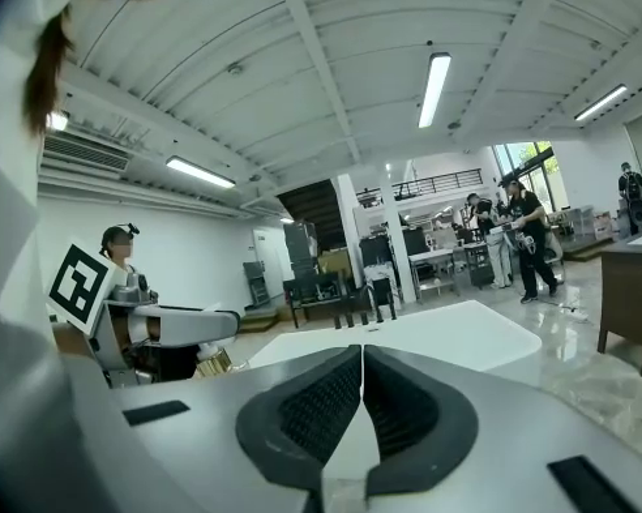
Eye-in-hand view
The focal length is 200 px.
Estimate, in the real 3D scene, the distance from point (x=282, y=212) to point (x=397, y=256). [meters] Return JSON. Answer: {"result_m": 3.42}
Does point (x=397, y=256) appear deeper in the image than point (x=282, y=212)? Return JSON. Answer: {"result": false}
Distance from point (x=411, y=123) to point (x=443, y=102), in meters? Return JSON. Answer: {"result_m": 0.61}
